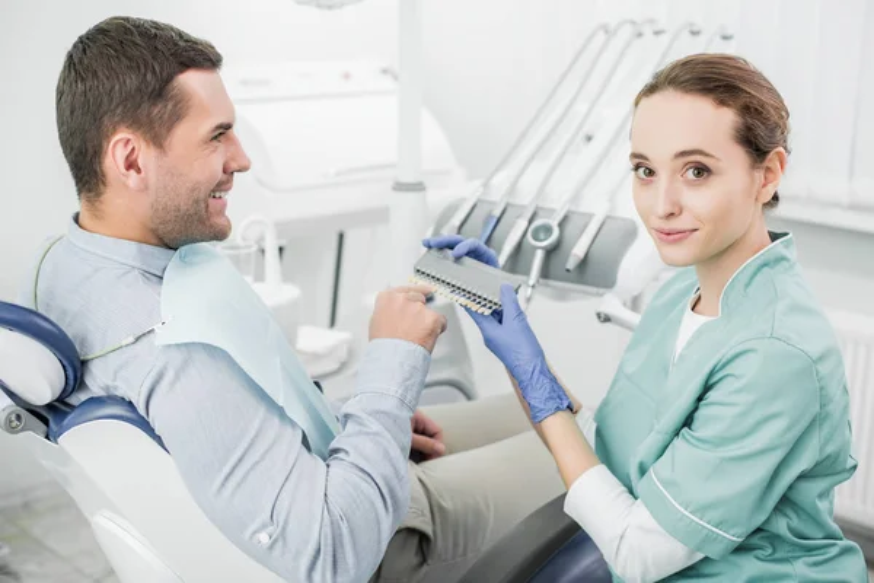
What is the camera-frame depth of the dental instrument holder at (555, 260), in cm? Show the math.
Opposite edges: (433, 226), (625, 255)
True span parallel to the image plane ≈ 33.1 cm
Span in the image = √((625 − 433)² + (255 − 226)²) = 194 px
Focal length ≈ 1010 px
Depth = focal length × true span ÷ span in the image = 1010 × 33.1 ÷ 194 = 172.3 cm
